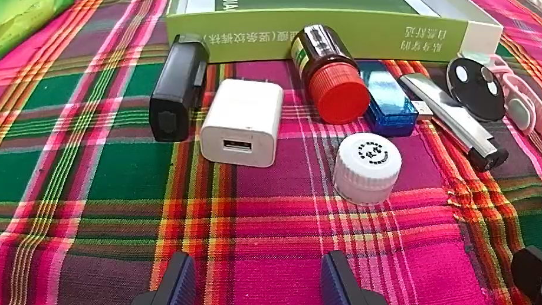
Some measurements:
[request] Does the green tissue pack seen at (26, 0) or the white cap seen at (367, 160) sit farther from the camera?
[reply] the green tissue pack
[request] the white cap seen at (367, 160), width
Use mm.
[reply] 25 mm
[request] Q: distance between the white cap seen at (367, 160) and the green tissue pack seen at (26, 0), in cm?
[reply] 34.0 cm
